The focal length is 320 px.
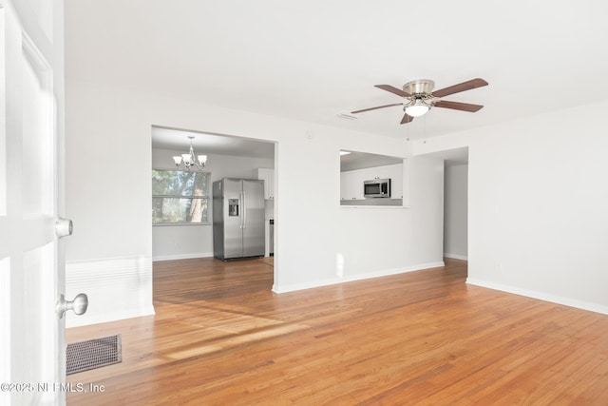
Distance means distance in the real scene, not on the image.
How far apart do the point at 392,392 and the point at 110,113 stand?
3577mm

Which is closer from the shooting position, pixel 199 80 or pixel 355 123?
pixel 199 80

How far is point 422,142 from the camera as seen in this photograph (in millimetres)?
5699

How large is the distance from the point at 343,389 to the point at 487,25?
2.62m

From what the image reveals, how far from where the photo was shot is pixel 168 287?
461 centimetres

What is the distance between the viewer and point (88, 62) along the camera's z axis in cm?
274

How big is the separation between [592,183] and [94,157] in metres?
5.53

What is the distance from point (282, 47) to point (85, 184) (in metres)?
2.37

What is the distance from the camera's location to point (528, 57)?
8.59 feet

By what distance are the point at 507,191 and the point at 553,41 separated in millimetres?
2609

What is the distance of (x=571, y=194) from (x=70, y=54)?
5449 millimetres

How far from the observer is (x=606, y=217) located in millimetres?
3629

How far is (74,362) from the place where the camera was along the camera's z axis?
2.40m

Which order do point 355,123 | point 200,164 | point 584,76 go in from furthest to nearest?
point 200,164
point 355,123
point 584,76

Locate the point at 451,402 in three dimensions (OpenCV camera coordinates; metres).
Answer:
(0.90, 1.21, 1.94)

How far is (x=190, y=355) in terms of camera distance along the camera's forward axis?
253 centimetres

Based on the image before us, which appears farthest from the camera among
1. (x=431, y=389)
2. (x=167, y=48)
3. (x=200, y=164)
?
(x=200, y=164)

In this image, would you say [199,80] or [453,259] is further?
[453,259]

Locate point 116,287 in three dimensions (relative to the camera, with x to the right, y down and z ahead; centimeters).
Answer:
(-195, 88, 332)

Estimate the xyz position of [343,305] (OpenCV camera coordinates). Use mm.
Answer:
(468, 1219, 3789)

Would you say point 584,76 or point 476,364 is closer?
point 476,364

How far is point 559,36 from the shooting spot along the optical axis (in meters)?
2.30

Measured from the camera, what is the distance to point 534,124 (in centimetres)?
424
